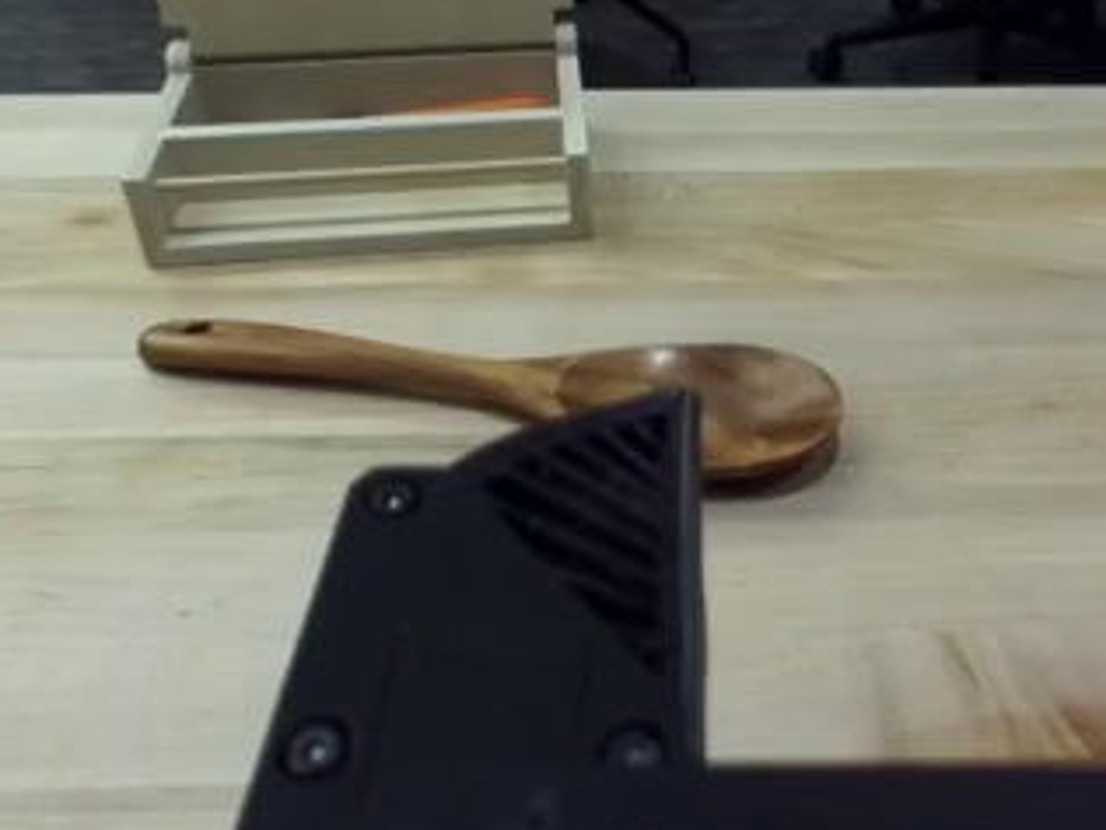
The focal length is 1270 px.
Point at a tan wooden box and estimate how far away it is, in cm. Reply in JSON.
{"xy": [334, 82], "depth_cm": 60.9}
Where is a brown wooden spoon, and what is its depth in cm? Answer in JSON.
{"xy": [768, 390], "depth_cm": 42.3}
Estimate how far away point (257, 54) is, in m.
0.60
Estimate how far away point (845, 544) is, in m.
0.39
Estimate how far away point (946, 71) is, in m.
2.60
